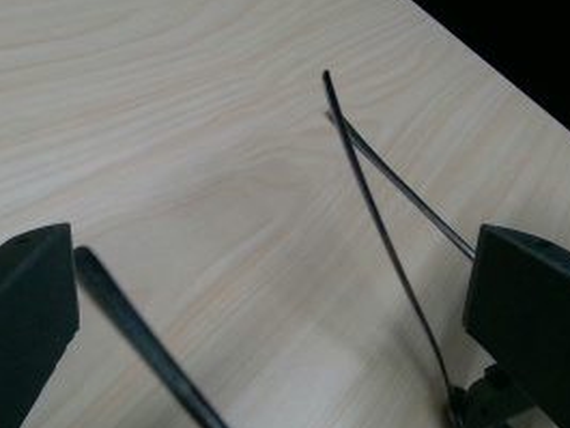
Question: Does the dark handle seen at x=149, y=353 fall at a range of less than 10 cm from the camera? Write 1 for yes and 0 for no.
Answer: 0

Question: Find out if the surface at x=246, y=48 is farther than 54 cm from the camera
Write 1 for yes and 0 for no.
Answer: 0

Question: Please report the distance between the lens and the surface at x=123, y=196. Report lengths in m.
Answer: 0.184 m.

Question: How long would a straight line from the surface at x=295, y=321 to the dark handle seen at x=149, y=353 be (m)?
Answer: 0.062 m.

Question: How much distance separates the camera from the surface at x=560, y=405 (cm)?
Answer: 7.9 cm.

